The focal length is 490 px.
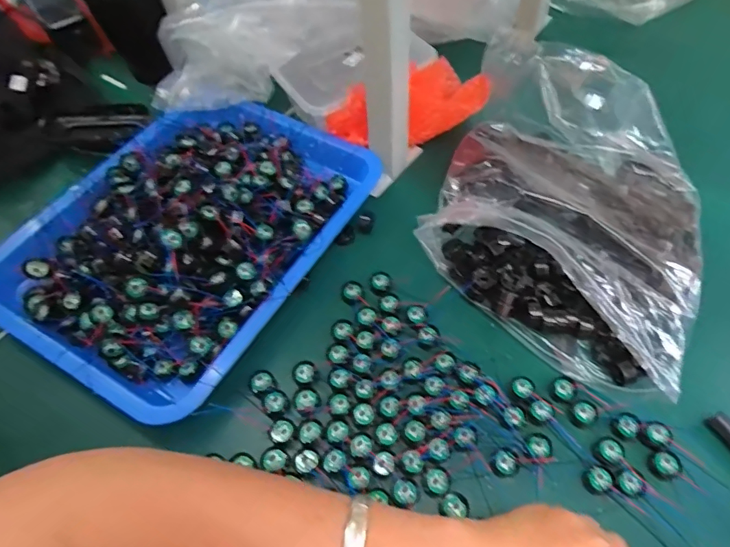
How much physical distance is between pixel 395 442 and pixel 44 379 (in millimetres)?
372

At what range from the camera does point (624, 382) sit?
396 millimetres

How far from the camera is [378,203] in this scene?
1.740 feet

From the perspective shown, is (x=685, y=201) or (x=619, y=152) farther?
(x=619, y=152)

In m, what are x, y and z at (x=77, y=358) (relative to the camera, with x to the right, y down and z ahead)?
(-0.225, 0.066, 0.403)

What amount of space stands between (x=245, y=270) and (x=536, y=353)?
0.27 meters

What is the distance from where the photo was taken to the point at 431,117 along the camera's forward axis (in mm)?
514

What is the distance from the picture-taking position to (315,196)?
1.606 ft

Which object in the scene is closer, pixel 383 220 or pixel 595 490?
pixel 595 490

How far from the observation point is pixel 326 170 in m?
0.49

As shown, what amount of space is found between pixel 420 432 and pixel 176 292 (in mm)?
224

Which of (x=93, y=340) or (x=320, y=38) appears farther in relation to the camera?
(x=320, y=38)

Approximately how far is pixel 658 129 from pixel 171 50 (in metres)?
0.52

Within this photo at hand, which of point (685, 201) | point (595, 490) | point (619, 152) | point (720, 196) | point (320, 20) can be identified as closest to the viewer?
point (595, 490)

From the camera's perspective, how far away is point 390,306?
17.76 inches

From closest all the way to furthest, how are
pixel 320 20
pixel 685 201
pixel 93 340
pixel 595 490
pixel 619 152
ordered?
pixel 595 490 < pixel 93 340 < pixel 685 201 < pixel 619 152 < pixel 320 20

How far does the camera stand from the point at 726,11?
77.8cm

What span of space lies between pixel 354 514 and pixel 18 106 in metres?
0.60

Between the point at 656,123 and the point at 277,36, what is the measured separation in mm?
412

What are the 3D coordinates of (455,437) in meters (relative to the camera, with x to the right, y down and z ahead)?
(0.071, 0.127, 0.380)

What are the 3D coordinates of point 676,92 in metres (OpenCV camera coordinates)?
(0.570, -0.332, 0.869)

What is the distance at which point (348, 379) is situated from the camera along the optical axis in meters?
0.42

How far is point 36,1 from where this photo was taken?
2.057 feet
